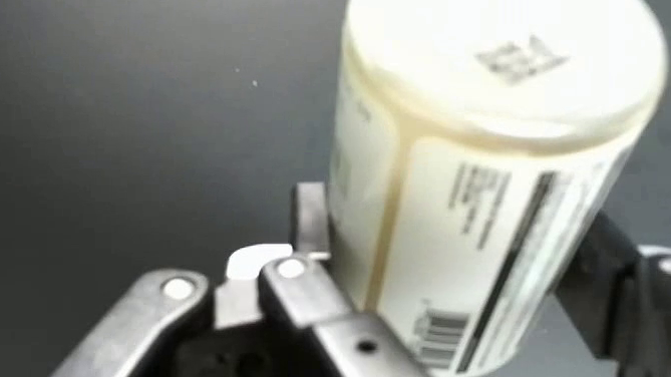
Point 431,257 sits 5.2 inches from the camera.
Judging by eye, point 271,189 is 15.1 inches from the camera.
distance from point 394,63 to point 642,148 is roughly 12.7 inches
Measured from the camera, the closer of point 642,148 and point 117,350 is point 117,350.
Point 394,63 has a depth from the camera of 4.5 inches.
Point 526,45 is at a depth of 4.6 inches.
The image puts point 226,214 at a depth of 14.9 inches.
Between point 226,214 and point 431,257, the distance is 10.2 inches.
